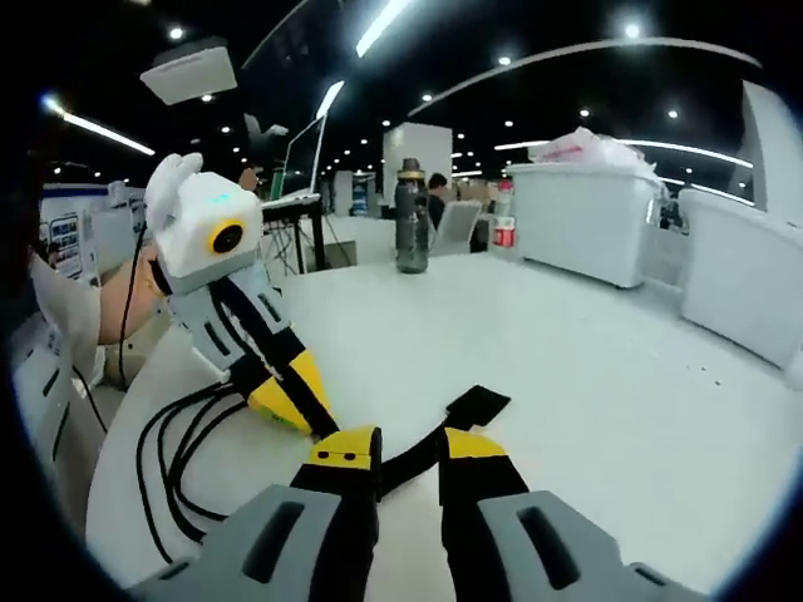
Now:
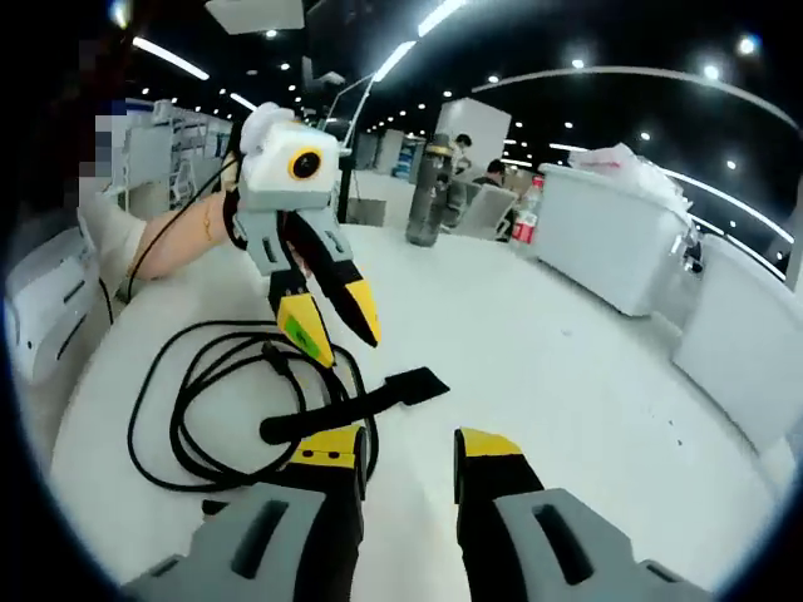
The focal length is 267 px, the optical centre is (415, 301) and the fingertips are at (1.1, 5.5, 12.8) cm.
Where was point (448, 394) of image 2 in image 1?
[510, 404]
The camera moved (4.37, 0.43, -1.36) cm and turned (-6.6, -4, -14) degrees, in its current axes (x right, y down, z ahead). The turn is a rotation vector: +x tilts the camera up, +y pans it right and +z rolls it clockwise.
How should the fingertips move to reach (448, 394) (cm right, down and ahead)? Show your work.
In image 1: (510, 404)
Lens distortion: too large to triangulate
Depth ≈ 20.5 cm
Right of the camera ≈ 2.6 cm
Down from the camera ≈ 7.5 cm
From the fingertips = (right, down, depth) - fingertips = (2.6, 7.5, 20.5) - (1.1, 5.5, 12.8) = (1.5, 2.0, 7.7) cm
Would closing now pinch that exact spot? no
